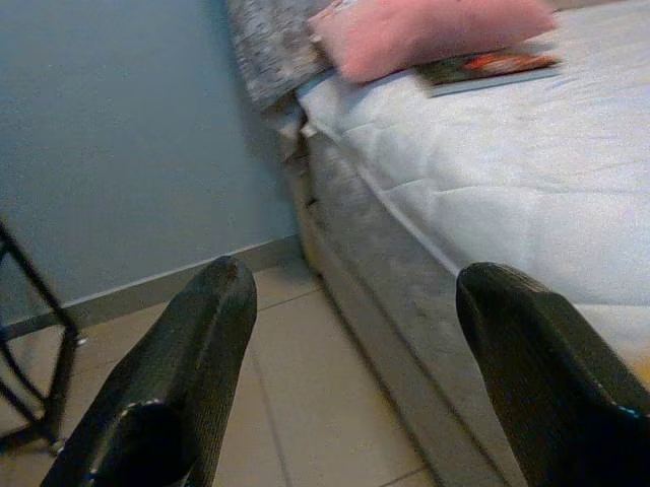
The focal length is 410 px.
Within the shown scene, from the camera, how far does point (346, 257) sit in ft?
2.84

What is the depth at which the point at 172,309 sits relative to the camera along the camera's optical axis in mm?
75

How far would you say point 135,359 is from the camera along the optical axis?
6.4 centimetres

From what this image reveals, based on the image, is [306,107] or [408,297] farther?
[306,107]

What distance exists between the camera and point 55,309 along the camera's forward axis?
116.8cm

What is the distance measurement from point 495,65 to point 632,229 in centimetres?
45.6

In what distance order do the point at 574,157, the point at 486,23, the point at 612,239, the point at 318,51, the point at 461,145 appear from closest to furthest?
the point at 612,239 < the point at 574,157 < the point at 461,145 < the point at 486,23 < the point at 318,51

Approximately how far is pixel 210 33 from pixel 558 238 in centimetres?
92.6

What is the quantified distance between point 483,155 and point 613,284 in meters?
0.22

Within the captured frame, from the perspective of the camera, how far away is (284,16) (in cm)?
86.9

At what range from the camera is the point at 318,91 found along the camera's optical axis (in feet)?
2.86

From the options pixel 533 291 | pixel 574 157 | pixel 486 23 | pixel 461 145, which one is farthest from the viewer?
pixel 486 23

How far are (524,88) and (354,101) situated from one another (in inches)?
10.97

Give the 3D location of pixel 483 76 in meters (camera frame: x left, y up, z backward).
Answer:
(-0.250, 0.256, -0.651)

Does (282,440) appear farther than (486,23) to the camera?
Yes

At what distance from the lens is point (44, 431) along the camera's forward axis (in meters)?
0.92

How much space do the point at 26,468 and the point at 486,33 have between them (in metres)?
1.30

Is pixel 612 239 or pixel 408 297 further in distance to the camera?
pixel 408 297

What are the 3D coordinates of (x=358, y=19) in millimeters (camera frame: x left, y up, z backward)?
(-57, 390, -734)

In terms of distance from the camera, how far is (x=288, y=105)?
0.91 metres

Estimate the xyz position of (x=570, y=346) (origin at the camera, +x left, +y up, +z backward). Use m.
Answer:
(-0.039, -0.017, -0.065)

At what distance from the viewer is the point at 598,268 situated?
12.61 inches

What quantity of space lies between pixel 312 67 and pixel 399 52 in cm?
23.1
